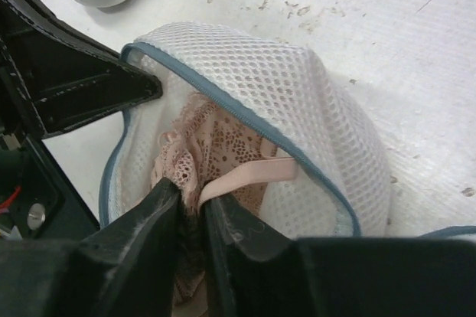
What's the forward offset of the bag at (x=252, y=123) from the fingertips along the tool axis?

7 millimeters

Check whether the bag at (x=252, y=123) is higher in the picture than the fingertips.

yes

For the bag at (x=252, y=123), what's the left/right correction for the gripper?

right: 25 millimeters

